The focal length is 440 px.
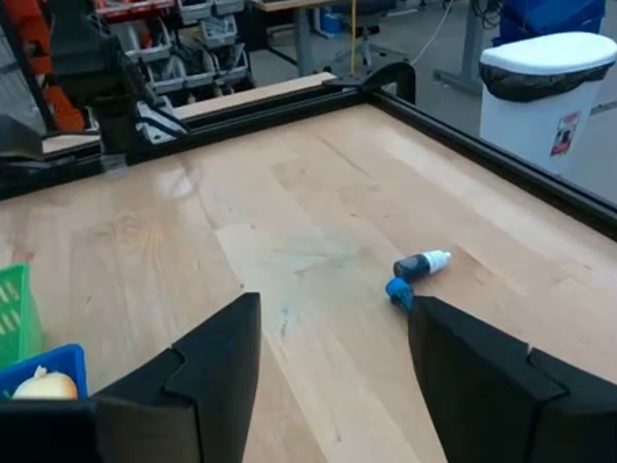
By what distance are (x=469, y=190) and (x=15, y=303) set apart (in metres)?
0.426

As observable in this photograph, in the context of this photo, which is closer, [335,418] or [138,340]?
[335,418]

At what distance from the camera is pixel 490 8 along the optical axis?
288.4cm

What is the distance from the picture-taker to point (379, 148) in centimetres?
55.2

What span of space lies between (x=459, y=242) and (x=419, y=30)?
13.317 feet

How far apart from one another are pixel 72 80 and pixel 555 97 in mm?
1530

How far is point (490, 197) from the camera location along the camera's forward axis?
0.444 metres

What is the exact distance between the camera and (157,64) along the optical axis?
2.009 meters

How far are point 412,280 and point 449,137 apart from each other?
25.3 centimetres

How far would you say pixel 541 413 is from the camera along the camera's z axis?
0.193 ft

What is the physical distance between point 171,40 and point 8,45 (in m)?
0.865

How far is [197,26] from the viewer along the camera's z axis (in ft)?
6.673

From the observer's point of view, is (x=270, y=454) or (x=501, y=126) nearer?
(x=270, y=454)

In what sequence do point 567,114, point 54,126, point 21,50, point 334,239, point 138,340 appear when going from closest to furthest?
point 138,340 → point 334,239 → point 567,114 → point 21,50 → point 54,126

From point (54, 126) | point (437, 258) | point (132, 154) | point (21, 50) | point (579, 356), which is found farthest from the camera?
point (54, 126)

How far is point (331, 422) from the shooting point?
10.45 inches

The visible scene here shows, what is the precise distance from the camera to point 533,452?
61 mm

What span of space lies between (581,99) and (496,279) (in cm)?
152.8

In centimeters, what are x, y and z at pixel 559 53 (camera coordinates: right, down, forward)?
(84.2, -59.8, 150.2)

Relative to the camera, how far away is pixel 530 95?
4.931 ft

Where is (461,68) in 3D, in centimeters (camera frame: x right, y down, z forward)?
(104.4, -111.2, 303.8)

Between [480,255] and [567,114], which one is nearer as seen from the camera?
[480,255]

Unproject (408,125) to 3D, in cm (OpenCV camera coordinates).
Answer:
(13.4, -14.2, 59.5)
